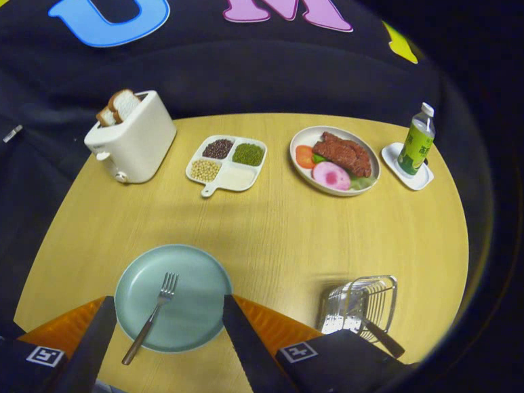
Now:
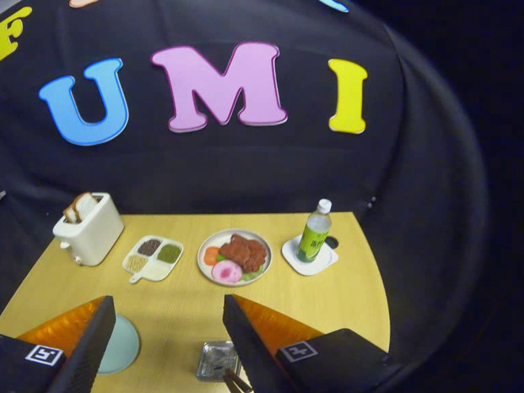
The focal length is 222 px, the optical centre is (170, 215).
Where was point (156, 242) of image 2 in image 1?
[227, 143]
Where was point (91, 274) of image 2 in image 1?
[142, 194]
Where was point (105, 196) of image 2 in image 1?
[150, 94]
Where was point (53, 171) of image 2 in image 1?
[76, 86]
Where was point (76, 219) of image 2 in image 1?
[116, 121]
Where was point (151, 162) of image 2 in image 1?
[204, 53]
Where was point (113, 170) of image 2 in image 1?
[155, 69]
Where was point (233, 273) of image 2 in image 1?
[340, 178]
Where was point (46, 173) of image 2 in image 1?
[68, 91]
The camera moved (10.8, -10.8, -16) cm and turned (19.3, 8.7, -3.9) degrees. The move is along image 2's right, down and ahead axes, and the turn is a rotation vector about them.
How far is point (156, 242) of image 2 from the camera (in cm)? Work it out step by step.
Match in image 1: (227, 143)
Lens distortion: too large to triangulate
Depth by eye ≈ 70.7 cm
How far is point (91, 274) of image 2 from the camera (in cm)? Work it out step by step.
Match in image 1: (142, 194)
Lens distortion: too large to triangulate
Depth by eye ≈ 65.7 cm
